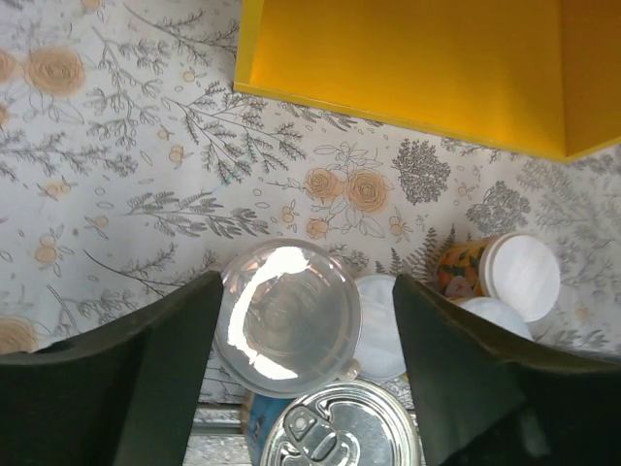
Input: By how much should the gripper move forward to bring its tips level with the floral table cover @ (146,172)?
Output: About 142 mm.
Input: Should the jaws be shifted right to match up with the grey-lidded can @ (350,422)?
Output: Yes.
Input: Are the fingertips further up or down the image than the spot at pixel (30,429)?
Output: Up.
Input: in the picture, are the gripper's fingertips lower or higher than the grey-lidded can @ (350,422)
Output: Higher.
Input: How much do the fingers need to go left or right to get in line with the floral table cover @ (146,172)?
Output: 124 mm to the left.
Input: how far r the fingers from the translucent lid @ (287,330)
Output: About 23 mm.
